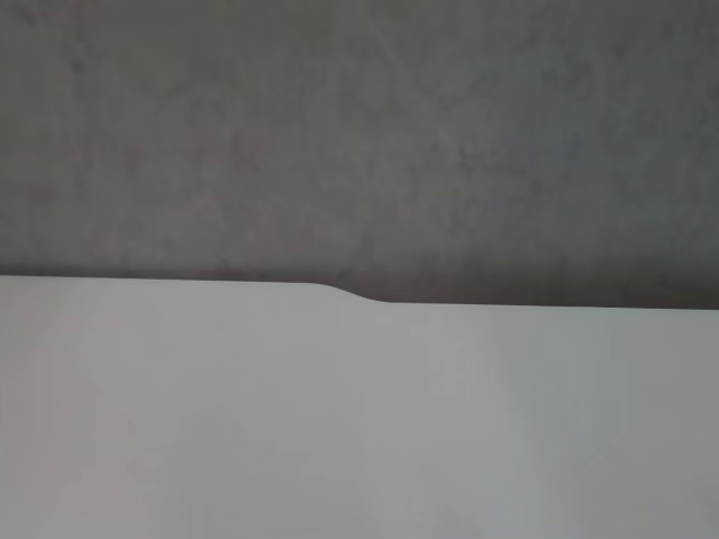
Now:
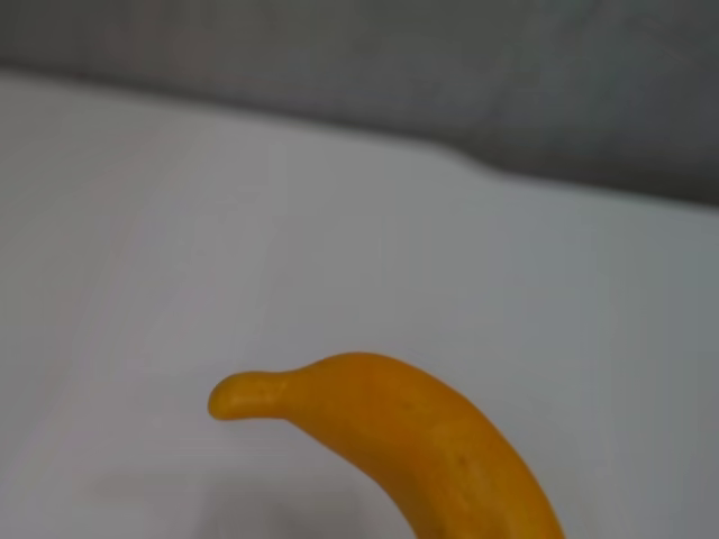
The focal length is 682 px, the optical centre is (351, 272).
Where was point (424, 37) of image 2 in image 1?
[303, 171]
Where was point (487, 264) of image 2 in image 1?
[391, 374]
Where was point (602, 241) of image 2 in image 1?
[494, 338]
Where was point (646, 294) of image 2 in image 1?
[540, 383]
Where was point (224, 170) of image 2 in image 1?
[121, 315]
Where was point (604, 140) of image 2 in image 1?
[481, 245]
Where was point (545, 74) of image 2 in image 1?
[417, 193]
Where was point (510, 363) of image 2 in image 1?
[425, 470]
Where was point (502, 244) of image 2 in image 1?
[403, 352]
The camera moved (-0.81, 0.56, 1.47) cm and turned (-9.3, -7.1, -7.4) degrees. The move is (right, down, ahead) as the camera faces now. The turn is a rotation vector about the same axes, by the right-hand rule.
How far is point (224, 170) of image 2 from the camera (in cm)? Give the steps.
In image 1: (121, 315)
Lens distortion: small
Without the rotation = (121, 315) rotated by (9.3, 7.1, 7.4) degrees = (214, 181)
Shift in y = 181 - 170 = 11 px
Pixels from centre = 181 - 272 = -91 px
Depth = (focal length * move down - pixels from centre * move ahead) / shift = (682 * 0.56 - (-91) * 1.47) / 11 = (381.92 - (-133.77)) / 11 = 515.69 / 11 = 46.9 cm
